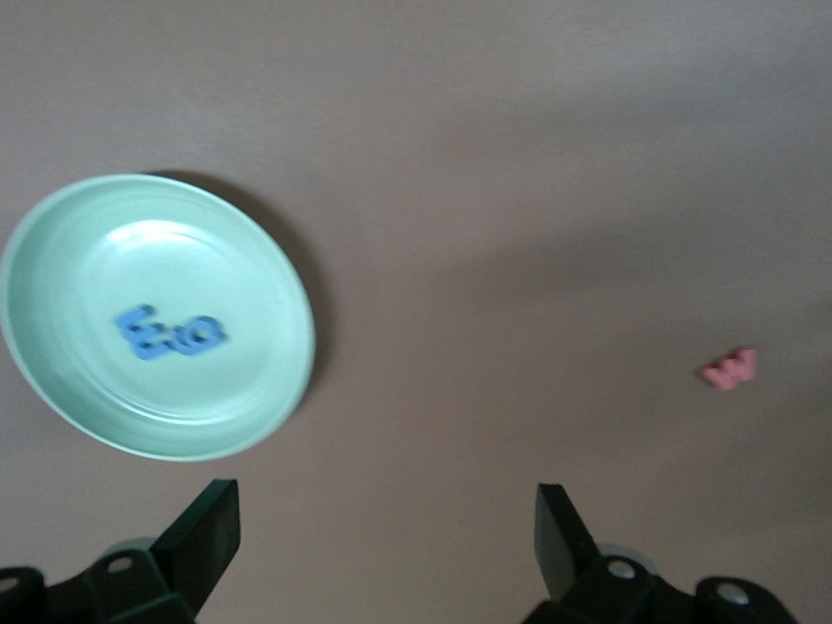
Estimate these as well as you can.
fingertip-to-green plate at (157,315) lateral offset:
17.2 centimeters left
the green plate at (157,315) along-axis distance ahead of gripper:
18.8 centimeters
